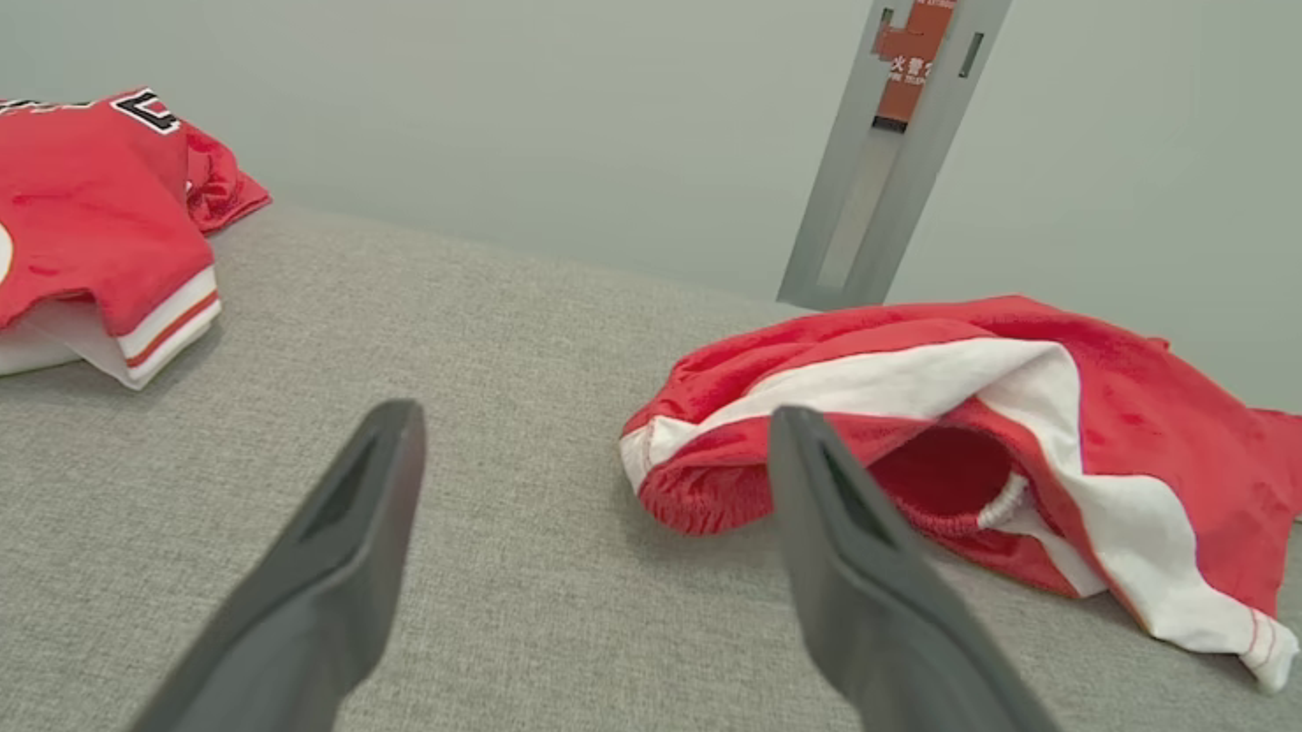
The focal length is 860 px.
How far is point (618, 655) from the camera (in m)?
0.24
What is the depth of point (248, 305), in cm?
36.7
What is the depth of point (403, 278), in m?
0.42
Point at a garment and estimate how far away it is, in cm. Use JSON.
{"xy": [1058, 449], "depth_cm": 26.7}
